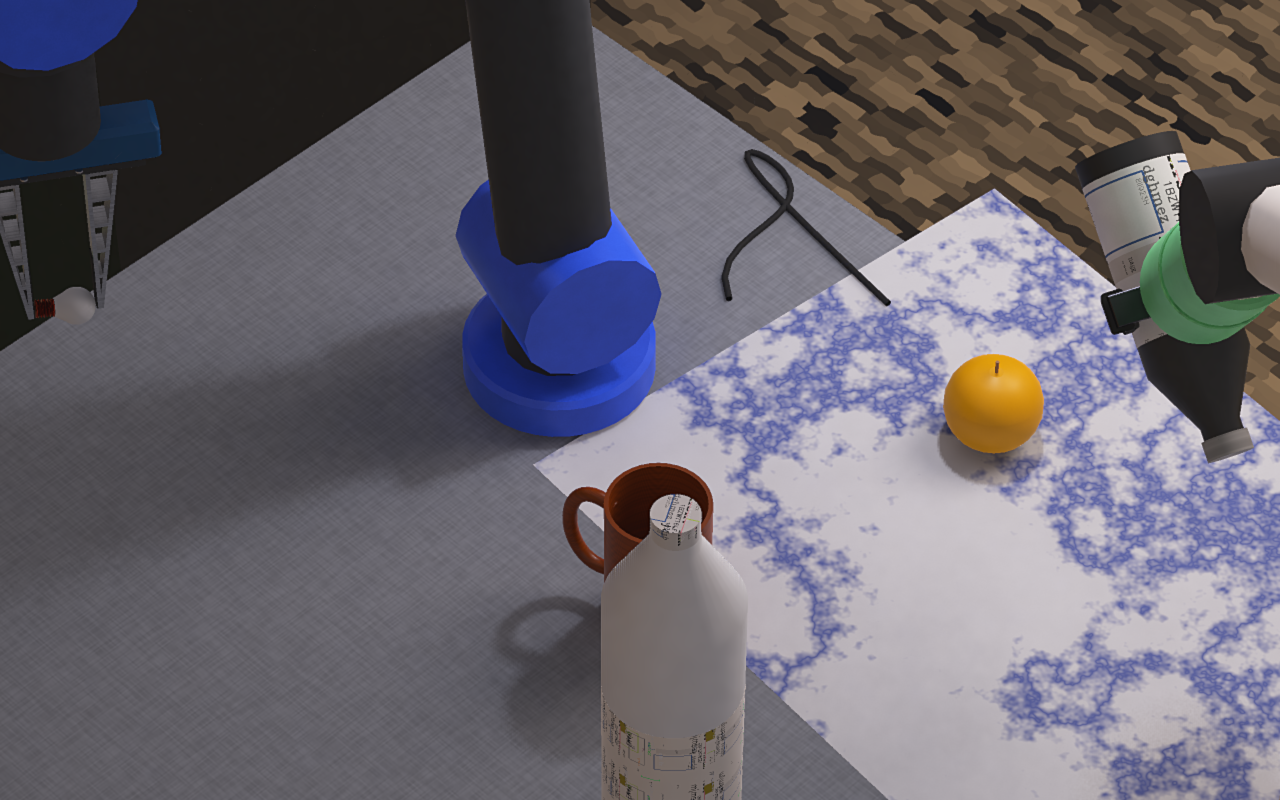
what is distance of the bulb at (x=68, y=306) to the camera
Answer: 2.75 m
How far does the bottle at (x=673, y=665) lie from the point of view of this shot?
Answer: 2.56 m
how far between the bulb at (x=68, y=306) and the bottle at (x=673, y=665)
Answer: 0.48 m
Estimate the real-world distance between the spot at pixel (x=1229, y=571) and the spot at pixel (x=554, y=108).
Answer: 0.56 m
